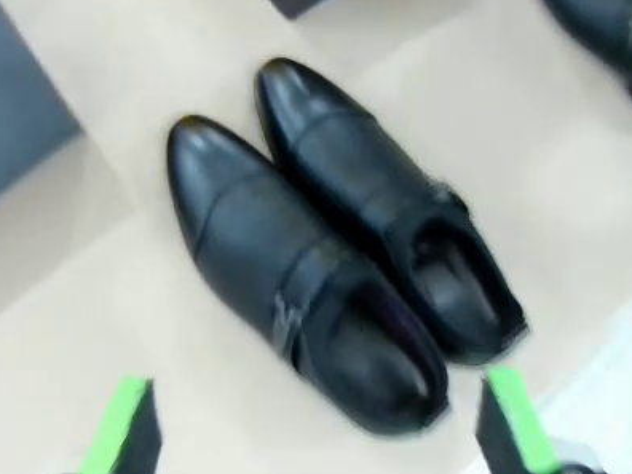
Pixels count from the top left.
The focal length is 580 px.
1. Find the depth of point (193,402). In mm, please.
roughly 403 millimetres
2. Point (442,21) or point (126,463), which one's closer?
point (126,463)
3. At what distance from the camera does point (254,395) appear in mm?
roughly 413 millimetres
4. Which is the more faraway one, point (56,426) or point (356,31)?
point (356,31)
